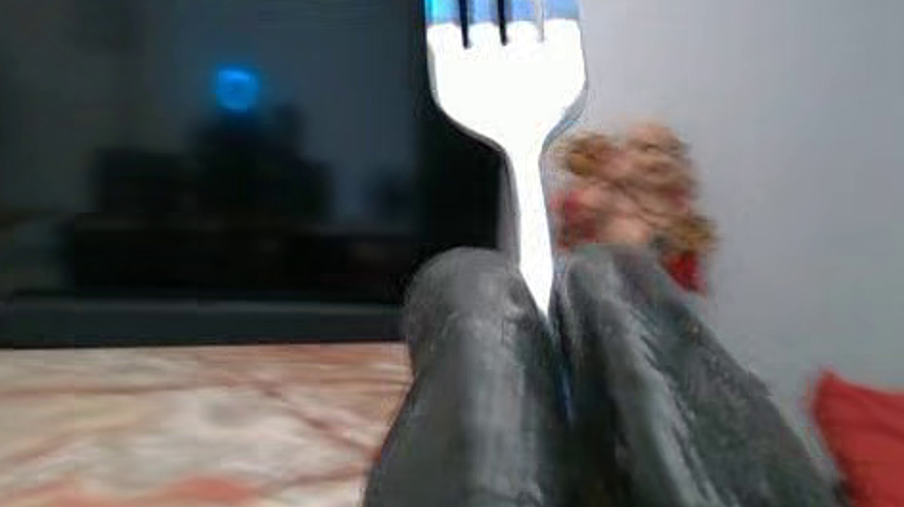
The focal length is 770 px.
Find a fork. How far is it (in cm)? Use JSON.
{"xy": [512, 88], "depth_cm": 12.2}
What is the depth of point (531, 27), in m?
0.123
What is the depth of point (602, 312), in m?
0.078
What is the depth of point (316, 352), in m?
0.874
